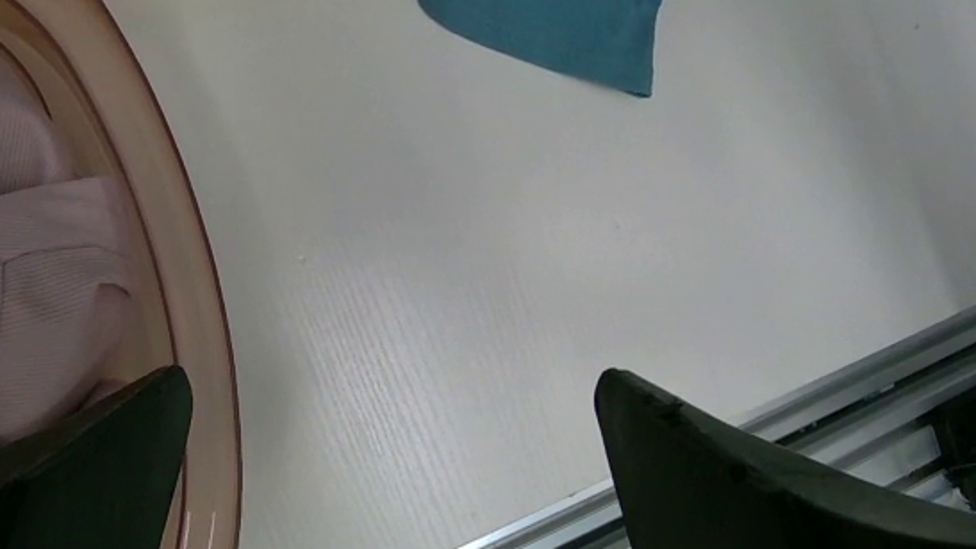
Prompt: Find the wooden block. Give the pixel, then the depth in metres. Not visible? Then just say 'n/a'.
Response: n/a

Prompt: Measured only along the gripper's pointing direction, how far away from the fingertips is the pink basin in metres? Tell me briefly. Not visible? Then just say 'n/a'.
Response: Approximately 0.063 meters.

